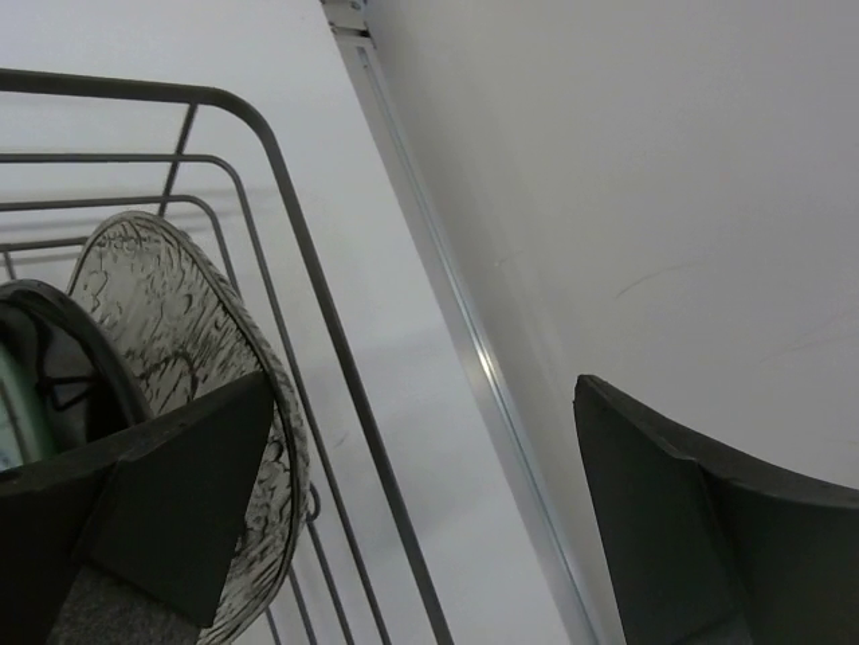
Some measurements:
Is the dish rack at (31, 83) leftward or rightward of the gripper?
Left
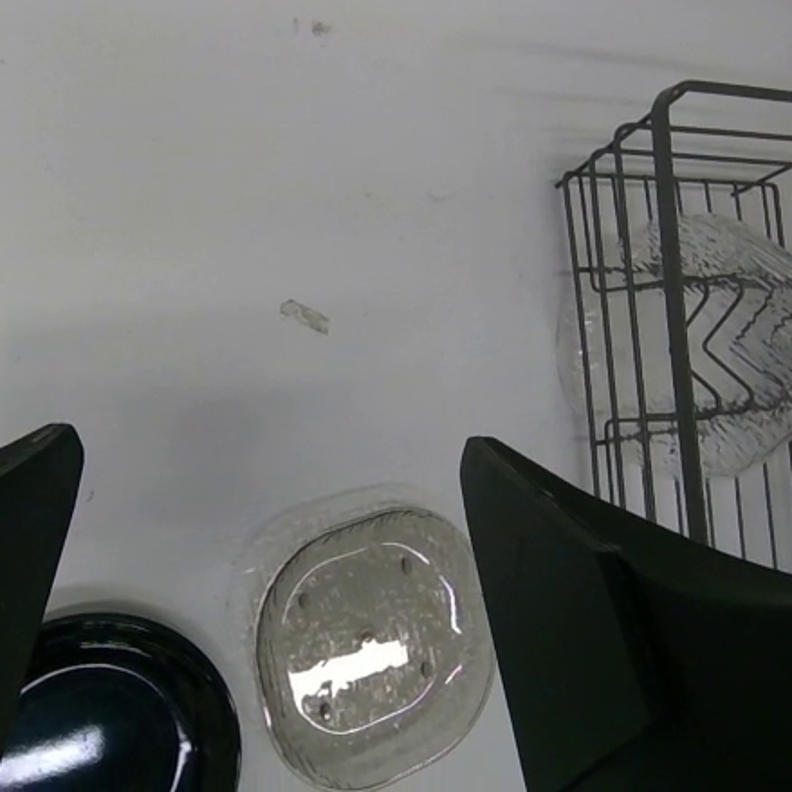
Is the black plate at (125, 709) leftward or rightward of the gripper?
Left
